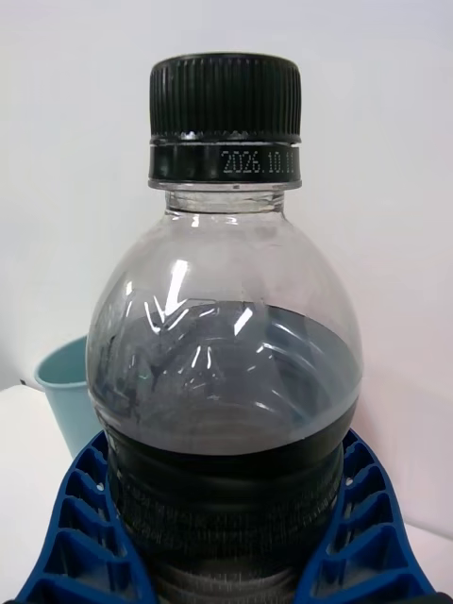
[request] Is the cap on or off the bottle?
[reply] The cap is on the bottle.
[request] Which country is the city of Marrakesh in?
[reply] Morocco
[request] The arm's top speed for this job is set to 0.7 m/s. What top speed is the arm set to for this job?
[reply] The arm's top speed is set to 0.7 m/s.
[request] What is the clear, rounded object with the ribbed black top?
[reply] It is a plastic bottle with dark contents.
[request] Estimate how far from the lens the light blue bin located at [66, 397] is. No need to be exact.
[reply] 14 inches
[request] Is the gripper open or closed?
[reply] Open, around the bottle
